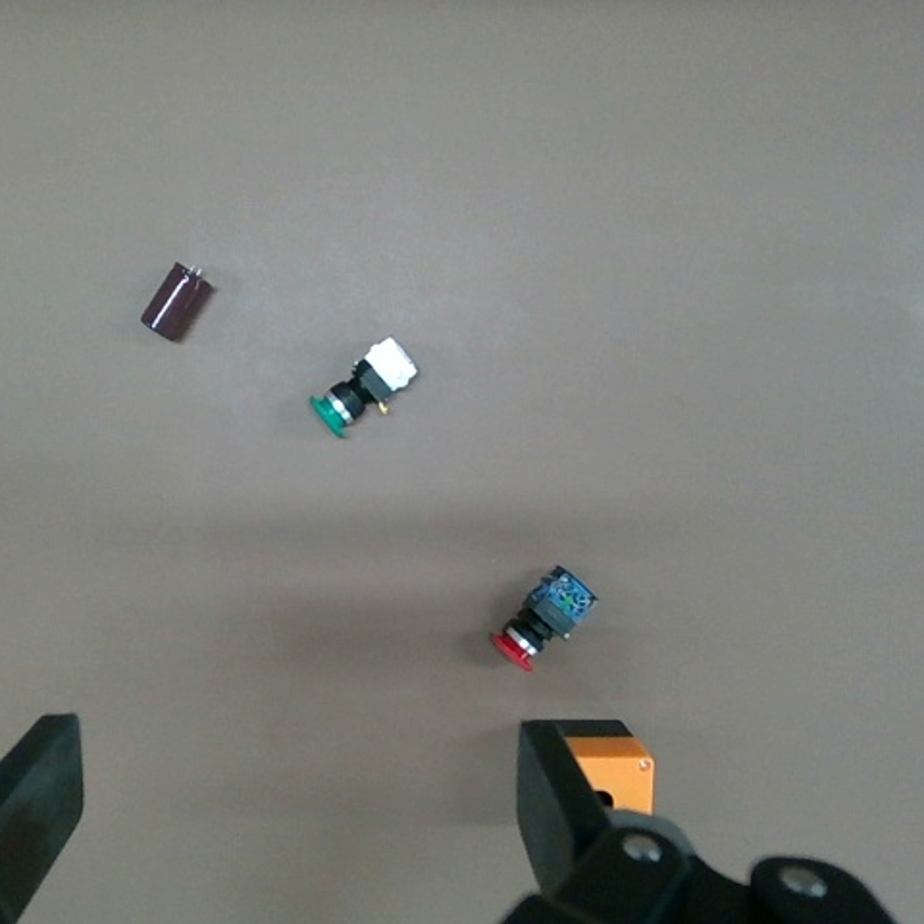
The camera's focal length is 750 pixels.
Should the gripper go up or down in the onboard camera view so it's aimed squarely at the small dark component at <181, 297>? -> up
Would lining up on the small dark component at <181, 297> mean heading right? Answer yes or no. -> no
How far ahead of the fingertips is the small dark component at <181, 297>, measured along the gripper's pointing direction? -> 39.3 cm
